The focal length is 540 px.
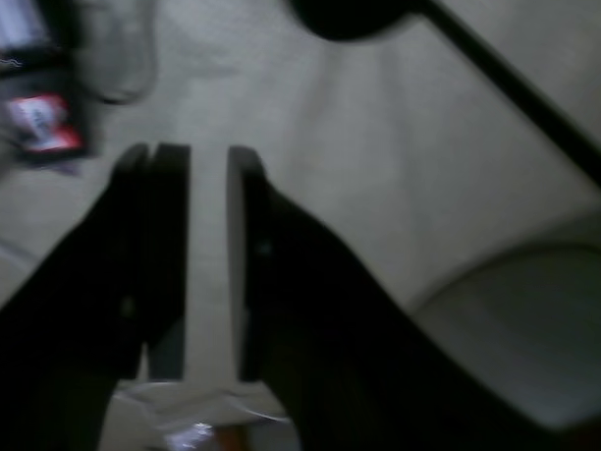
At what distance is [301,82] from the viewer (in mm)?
749

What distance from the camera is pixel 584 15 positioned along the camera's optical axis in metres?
0.810

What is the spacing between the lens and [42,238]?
0.780m

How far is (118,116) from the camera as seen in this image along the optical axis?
0.698 metres

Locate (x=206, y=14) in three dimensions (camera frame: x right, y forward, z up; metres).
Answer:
(-0.116, 0.650, 0.258)

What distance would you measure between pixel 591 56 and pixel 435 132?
0.232m

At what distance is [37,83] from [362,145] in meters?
0.480

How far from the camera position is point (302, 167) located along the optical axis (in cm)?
84.6

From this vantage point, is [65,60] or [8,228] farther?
[8,228]

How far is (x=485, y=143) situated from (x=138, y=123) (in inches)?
21.64

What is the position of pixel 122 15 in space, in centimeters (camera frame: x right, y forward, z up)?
(-21.3, 61.8, 25.2)

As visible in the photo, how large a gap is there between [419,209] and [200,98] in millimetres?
452

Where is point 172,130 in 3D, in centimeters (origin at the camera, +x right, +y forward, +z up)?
(-18.0, 73.6, 13.4)

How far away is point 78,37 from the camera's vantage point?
600 mm

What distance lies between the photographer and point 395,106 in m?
0.824

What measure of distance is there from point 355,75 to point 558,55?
0.298 metres

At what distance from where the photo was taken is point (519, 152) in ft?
3.152

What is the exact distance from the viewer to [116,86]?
0.671 meters

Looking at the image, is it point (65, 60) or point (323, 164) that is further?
point (323, 164)

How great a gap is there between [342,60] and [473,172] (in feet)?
1.118
